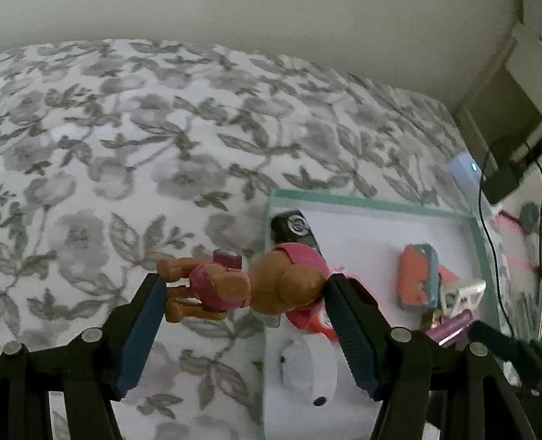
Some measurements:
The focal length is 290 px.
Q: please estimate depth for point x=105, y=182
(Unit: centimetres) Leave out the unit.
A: 25.6
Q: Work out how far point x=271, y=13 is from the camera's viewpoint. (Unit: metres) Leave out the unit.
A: 0.399
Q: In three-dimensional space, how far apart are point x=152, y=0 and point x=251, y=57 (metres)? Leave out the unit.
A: 0.209
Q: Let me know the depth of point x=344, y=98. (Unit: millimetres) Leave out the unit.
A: 412
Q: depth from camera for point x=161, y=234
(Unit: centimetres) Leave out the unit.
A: 24.8
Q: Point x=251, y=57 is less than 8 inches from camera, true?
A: Nope
